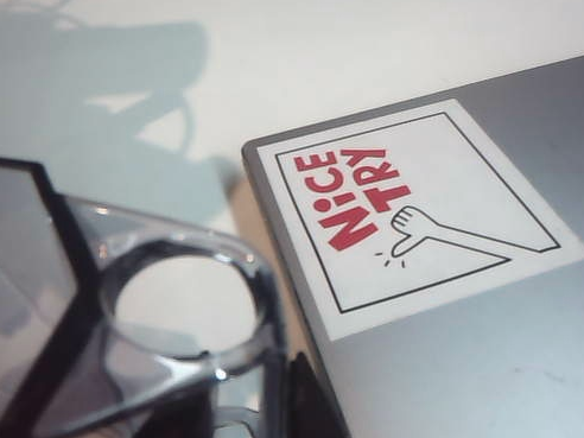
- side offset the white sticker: 4.5 cm to the right
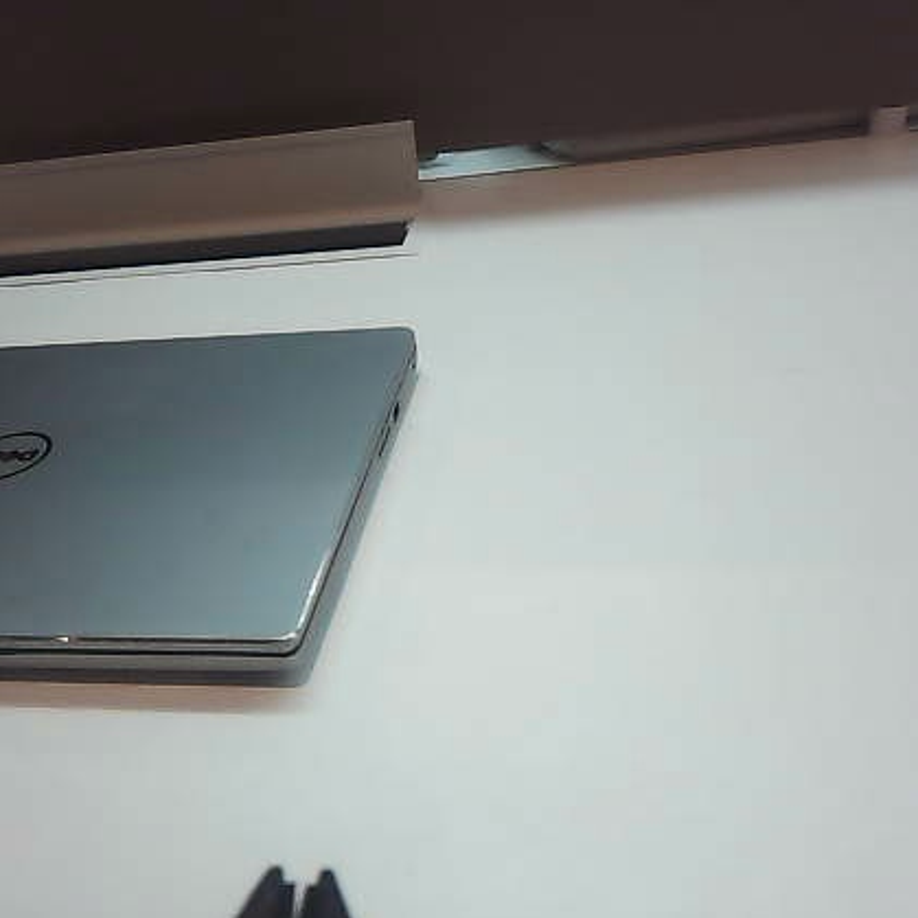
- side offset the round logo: 16.6 cm to the left
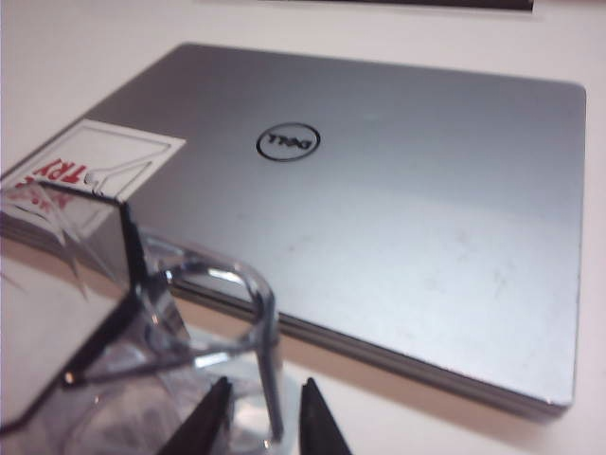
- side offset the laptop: 5.4 cm to the right
